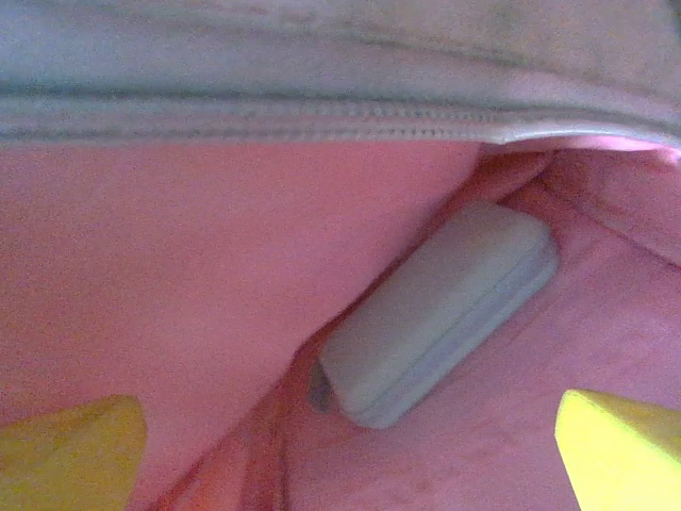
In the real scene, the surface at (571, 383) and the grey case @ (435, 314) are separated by 7.7 cm, point to point.
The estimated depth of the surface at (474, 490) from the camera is 21.1 cm.
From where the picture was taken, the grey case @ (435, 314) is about 24.5 cm away.
